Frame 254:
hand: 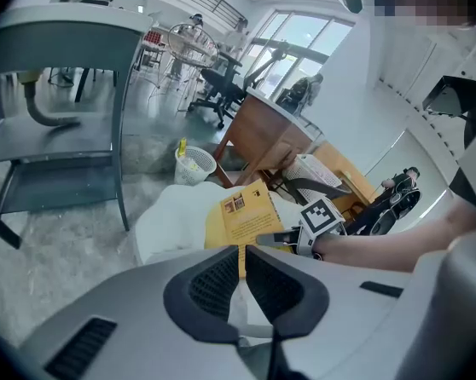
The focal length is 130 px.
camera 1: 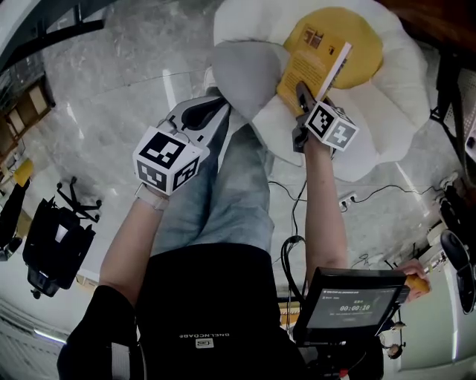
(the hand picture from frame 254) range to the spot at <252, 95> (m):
0.73
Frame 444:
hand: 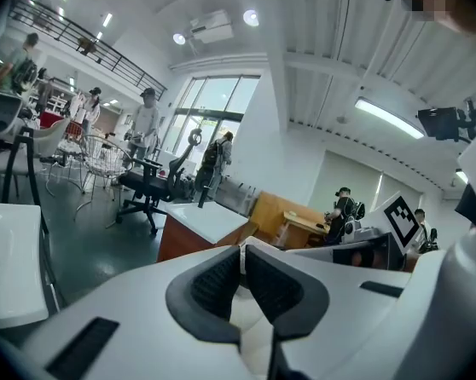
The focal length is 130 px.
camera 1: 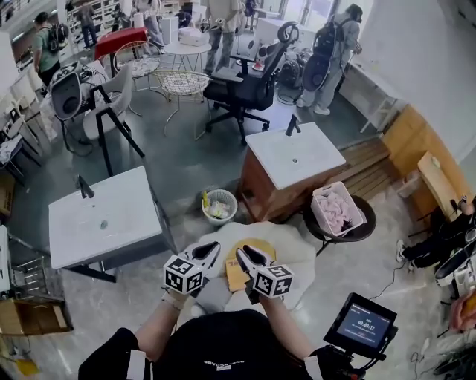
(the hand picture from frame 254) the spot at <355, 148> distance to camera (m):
2.35
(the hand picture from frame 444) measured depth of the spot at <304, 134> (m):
3.38
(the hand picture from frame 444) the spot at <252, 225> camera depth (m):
3.34
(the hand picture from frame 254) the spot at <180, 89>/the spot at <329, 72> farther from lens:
spot at <329, 72>
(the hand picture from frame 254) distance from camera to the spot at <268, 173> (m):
1.47
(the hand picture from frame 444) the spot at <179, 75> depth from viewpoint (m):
5.07
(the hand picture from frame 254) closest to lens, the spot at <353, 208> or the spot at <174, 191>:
spot at <174, 191>
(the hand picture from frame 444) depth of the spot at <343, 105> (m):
1.86
